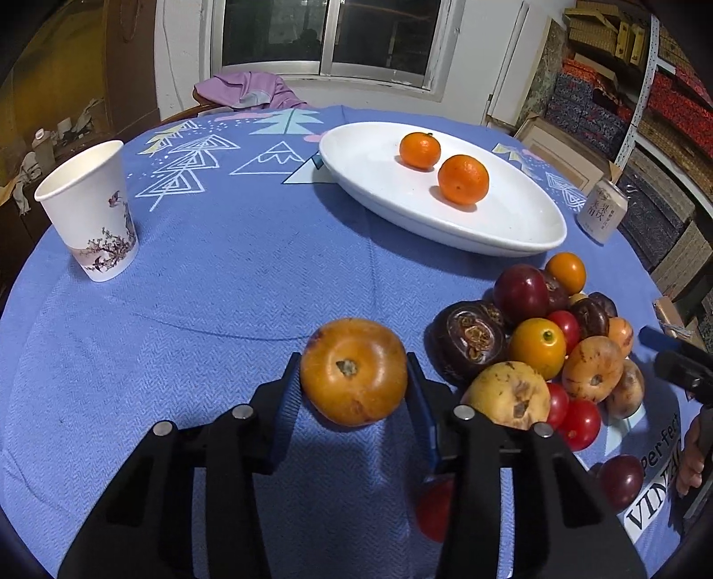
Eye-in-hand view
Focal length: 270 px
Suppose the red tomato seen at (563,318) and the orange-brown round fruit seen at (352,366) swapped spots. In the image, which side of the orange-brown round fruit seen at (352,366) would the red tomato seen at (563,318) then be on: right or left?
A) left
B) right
A) left
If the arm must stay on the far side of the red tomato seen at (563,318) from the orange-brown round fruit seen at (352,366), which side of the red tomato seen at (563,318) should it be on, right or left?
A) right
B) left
A) right
